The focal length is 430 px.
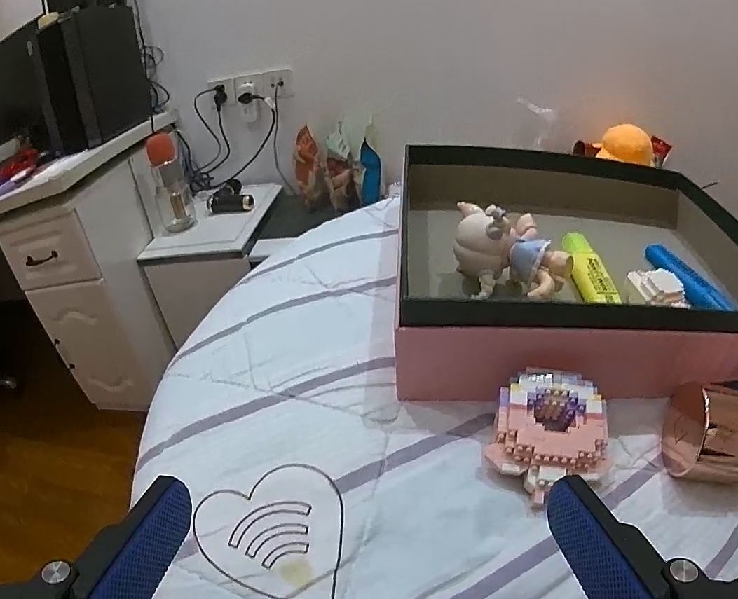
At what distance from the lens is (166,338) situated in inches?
44.28

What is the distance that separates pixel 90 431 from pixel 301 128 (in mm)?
1101

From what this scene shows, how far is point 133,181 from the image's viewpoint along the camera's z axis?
95.8 cm

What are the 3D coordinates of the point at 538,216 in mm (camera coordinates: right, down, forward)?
(152, -78, 365)

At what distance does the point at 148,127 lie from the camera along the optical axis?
3.288ft

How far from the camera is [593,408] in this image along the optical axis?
0.546 feet

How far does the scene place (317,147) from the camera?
1128mm

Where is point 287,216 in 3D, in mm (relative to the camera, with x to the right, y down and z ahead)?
(-218, -225, 1134)

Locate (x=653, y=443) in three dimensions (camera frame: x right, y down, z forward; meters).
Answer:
(0.145, 0.068, 0.175)

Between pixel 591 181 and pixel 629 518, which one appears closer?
pixel 629 518

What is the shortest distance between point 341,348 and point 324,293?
5.5 cm

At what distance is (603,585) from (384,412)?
0.466ft

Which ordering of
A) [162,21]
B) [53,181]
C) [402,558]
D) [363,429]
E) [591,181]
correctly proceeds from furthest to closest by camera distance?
[162,21] → [53,181] → [591,181] → [363,429] → [402,558]

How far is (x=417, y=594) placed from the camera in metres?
0.13

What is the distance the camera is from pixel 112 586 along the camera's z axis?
0.06 m

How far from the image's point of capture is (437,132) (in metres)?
1.13

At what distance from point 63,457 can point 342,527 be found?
1.30m

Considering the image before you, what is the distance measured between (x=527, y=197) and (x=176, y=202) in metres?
0.92

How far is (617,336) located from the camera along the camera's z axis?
17.7cm

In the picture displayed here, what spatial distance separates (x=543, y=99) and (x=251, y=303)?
109.4 centimetres

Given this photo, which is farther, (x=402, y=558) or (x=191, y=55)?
(x=191, y=55)

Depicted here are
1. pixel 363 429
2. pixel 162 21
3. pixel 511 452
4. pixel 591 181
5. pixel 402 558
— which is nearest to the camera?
pixel 402 558

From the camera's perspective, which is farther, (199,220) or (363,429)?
(199,220)
